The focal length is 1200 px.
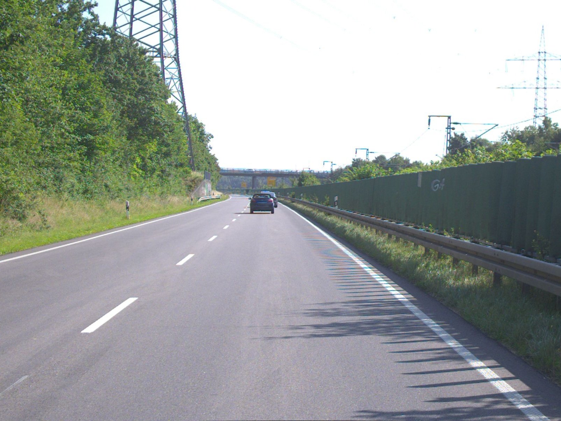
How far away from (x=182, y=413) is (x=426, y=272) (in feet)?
43.7

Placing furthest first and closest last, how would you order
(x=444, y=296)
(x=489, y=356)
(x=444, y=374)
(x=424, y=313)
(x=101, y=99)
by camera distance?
1. (x=101, y=99)
2. (x=444, y=296)
3. (x=424, y=313)
4. (x=489, y=356)
5. (x=444, y=374)

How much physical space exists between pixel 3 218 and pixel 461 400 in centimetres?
3059

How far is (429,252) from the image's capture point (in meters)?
26.1

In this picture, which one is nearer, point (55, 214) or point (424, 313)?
point (424, 313)

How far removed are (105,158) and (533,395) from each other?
192 feet

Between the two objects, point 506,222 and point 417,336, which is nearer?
point 417,336

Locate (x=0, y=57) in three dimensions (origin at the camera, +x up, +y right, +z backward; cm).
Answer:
(437, -803, -3455)

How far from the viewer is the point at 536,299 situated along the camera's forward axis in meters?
15.3

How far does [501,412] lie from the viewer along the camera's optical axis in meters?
8.41

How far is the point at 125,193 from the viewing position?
74372 millimetres

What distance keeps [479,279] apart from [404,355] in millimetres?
7505

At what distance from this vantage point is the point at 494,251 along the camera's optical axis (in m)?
16.3

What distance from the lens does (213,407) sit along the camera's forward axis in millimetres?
8481

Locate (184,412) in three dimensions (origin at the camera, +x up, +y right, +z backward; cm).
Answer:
(-138, -66, -827)

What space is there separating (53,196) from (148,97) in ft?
72.1

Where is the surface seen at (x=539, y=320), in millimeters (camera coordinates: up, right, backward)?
(-1165, 2761, -12811)

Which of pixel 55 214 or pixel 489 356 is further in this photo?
pixel 55 214

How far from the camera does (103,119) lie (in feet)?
206

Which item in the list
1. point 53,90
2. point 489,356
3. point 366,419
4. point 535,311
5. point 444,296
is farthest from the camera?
point 53,90

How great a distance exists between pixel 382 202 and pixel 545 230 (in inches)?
971

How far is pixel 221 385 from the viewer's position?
9480 millimetres

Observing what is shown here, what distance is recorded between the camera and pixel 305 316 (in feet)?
47.7
